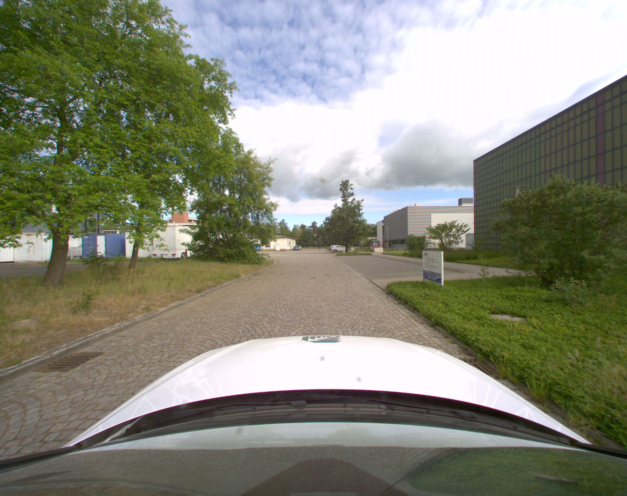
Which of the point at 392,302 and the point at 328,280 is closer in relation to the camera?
the point at 392,302

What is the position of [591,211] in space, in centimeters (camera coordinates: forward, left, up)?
(566, -660, 83)

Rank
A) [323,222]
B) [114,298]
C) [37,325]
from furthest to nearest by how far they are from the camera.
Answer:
[323,222], [114,298], [37,325]

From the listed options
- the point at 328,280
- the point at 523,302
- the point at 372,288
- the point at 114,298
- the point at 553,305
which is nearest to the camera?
the point at 553,305

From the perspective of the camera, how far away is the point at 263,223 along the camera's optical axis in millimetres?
16324

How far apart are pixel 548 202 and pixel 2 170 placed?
13226 millimetres

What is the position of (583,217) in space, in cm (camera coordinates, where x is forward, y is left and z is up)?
(553, -626, 67)

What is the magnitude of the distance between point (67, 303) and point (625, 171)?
80.7ft

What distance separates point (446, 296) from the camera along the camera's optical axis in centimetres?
626

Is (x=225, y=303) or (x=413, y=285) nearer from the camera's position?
(x=225, y=303)

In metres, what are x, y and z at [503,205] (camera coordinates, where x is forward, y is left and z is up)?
(7.67, -6.09, 1.33)

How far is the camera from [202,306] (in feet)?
20.6

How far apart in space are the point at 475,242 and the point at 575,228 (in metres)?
15.7

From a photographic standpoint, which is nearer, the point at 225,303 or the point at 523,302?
the point at 523,302

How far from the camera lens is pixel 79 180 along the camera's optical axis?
5.97 meters

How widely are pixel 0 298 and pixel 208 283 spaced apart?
16.1ft

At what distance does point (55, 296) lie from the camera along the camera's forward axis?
18.1ft

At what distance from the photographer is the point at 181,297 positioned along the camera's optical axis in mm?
6819

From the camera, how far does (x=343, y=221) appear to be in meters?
43.2

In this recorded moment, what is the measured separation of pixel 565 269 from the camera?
6378 mm

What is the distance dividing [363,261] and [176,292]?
16774 mm

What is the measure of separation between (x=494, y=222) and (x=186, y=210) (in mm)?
11458

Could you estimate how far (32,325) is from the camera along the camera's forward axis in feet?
12.9
